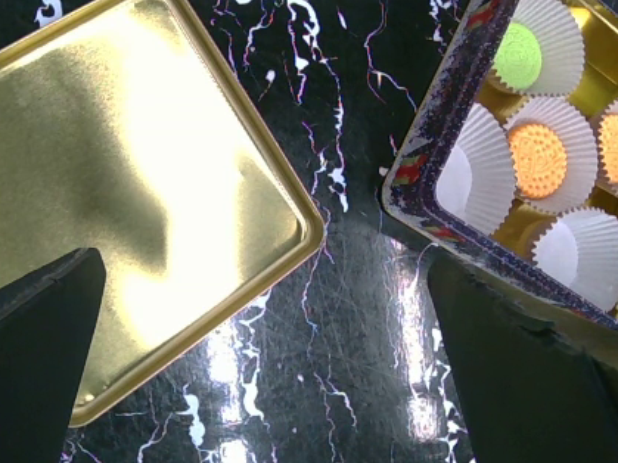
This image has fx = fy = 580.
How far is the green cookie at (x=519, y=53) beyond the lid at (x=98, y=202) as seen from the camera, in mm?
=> about 81 mm
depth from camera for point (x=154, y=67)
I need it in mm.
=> about 301 mm
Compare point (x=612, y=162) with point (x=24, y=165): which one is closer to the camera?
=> point (x=24, y=165)
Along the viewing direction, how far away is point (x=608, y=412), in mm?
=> about 77 mm
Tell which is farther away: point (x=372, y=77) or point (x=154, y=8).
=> point (x=372, y=77)
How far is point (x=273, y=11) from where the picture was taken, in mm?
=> about 328 mm
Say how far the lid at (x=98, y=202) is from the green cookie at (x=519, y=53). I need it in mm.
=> about 279 mm
